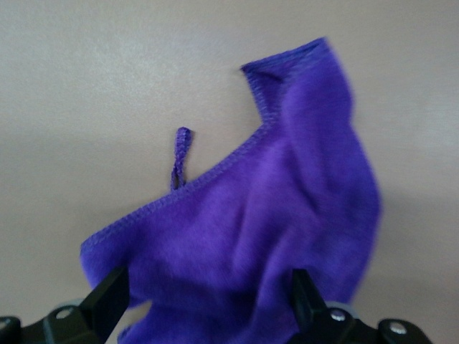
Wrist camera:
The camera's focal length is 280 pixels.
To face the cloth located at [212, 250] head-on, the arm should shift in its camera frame up.
